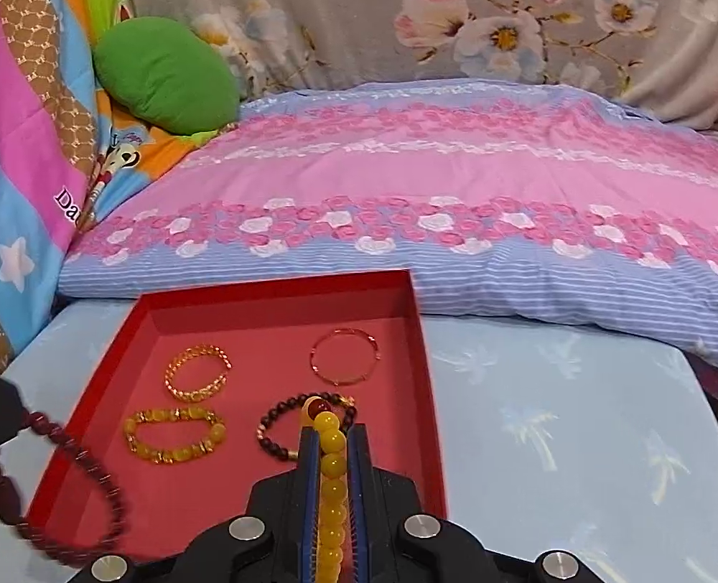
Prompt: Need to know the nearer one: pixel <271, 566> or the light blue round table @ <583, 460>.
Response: Pixel <271, 566>.

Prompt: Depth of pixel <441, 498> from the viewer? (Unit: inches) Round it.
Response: Approximately 8 in.

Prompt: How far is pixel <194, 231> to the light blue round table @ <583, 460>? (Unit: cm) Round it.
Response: Approximately 45 cm.

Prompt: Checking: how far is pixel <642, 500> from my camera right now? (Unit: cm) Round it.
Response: Approximately 21 cm.

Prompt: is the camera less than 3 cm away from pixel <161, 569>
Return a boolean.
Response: False

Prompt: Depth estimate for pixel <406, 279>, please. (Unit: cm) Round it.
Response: Approximately 36 cm.

